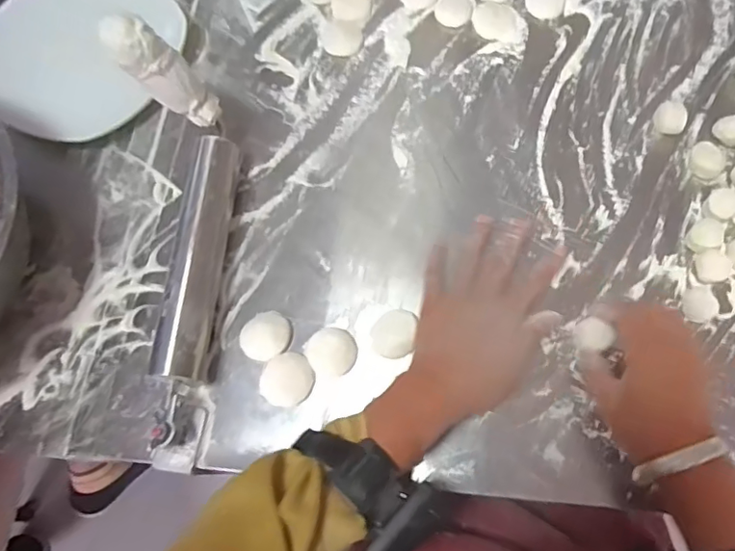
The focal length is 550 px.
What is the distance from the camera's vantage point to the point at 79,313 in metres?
0.497

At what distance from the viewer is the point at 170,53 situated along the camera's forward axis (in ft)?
1.466

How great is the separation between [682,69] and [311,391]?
43.5 centimetres

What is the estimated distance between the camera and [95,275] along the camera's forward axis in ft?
1.664

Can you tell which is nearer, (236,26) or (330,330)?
(330,330)

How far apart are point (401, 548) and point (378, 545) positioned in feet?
0.051

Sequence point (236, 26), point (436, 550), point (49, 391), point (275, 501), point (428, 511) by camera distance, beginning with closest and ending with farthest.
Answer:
1. point (275, 501)
2. point (428, 511)
3. point (436, 550)
4. point (49, 391)
5. point (236, 26)

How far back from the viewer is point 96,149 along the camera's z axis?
22.04 inches

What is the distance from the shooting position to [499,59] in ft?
1.680

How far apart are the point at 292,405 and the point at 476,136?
27.8 cm

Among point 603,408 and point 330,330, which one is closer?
point 603,408

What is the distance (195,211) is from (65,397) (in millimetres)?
179

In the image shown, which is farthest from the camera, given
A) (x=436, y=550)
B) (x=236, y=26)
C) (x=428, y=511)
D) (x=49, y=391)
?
(x=236, y=26)

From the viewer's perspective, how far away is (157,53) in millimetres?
438

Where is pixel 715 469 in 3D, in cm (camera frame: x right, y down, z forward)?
(20.8, 11.6, 28.9)

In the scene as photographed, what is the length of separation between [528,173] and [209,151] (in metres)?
0.267

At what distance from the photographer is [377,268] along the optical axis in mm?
462

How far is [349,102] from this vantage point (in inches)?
20.58

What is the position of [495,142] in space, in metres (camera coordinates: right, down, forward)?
(0.116, -0.116, 0.482)

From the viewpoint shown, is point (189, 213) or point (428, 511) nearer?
point (428, 511)

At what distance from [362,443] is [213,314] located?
7.22 inches

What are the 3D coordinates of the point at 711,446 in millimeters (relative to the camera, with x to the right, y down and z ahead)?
(213, 106, 301)

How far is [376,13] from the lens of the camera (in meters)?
0.553
